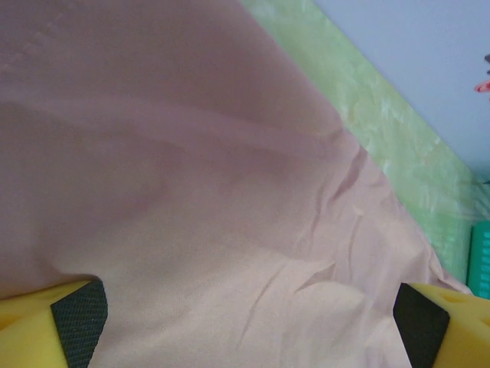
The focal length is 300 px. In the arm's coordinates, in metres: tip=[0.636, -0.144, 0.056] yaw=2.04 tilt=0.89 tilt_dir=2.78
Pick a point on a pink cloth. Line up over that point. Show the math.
Pink cloth: at (179, 169)
Spot straight below the gripper: (191, 259)
Offset right in the image ≈ -0.007 m
Offset up in the image ≈ 0.036 m
Image right, in the arm's axes = (cos(yaw), sin(yaw)) = (cos(2.04), sin(2.04)) = (-0.452, 0.892)
Image up, in the arm's axes = (-sin(yaw), cos(yaw)) = (-0.892, -0.452)
Move = offset right * image right + offset up * image up = -0.007 * (-0.452, 0.892) + 0.036 * (-0.892, -0.452) = (-0.029, -0.023) m
Target = tip + move = (0.636, -0.144) + (-0.029, -0.023) = (0.607, -0.167) m
Length of the move = sqrt((-0.029)^2 + (-0.023)^2) = 0.037 m
Already lined up (within 0.02 m)? 0.037 >= 0.02, so no
